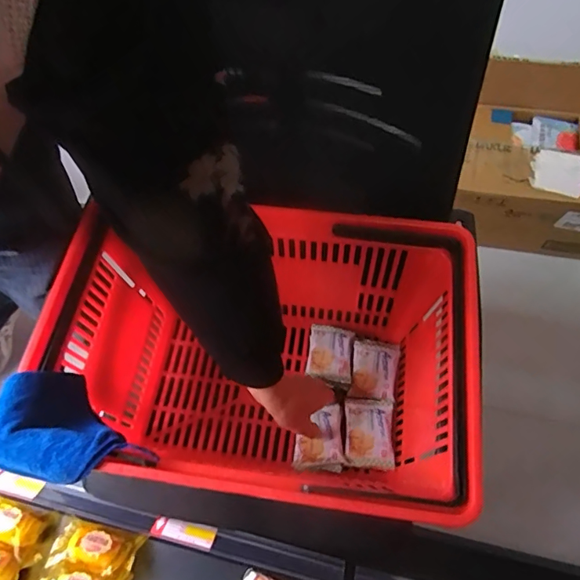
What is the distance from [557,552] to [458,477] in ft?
2.260

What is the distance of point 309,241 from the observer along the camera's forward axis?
0.594 metres

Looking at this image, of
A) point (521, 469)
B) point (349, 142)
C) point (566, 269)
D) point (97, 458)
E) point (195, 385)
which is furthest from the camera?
point (566, 269)

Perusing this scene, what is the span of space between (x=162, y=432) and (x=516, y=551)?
2.485ft

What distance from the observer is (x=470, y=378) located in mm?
474

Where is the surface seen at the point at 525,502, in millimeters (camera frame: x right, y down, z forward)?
(501, 453, 1000)

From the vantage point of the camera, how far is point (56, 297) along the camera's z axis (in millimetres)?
536

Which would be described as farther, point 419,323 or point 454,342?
point 419,323

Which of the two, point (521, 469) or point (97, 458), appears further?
point (521, 469)

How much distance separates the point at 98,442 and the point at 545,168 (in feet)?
3.475

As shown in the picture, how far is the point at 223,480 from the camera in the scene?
43.9 centimetres

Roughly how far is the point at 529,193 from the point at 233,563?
0.949m

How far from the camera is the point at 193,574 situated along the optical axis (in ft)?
2.149

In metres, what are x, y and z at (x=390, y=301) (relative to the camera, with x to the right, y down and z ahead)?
(0.144, 0.016, 0.672)

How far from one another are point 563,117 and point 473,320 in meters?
0.941

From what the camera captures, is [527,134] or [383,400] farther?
[527,134]

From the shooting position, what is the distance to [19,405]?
0.481 metres

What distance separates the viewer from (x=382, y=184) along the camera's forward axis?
667 millimetres

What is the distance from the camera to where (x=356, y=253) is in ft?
1.963

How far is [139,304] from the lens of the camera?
695mm

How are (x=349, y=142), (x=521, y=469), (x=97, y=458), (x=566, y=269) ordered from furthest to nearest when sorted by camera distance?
(x=566, y=269)
(x=521, y=469)
(x=349, y=142)
(x=97, y=458)

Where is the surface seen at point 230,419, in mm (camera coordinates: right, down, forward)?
(-90, 194, 703)

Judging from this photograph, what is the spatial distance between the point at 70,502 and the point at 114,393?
0.207 m
